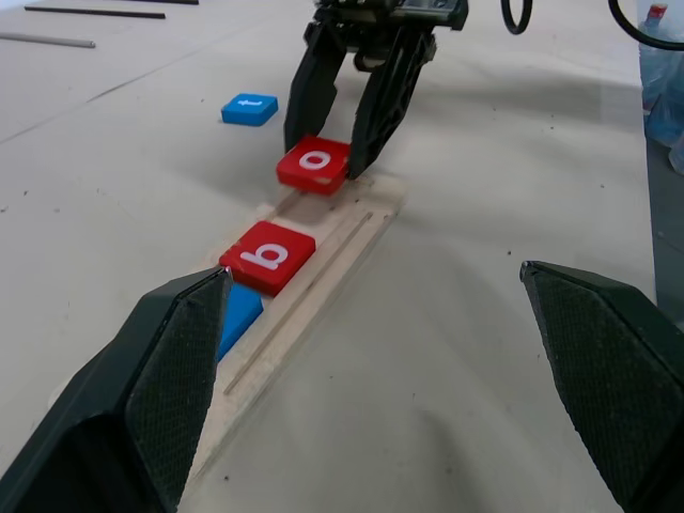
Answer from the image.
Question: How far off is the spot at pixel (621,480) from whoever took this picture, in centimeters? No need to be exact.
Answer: 7 cm

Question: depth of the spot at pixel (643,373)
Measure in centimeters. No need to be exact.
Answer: 6 cm

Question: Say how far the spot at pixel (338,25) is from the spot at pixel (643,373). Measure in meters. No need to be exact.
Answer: 0.21 m

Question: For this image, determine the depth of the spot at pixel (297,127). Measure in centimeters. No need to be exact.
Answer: 21 cm

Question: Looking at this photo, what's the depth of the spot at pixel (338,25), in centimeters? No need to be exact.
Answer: 21 cm

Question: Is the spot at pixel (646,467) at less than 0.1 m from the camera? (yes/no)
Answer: yes

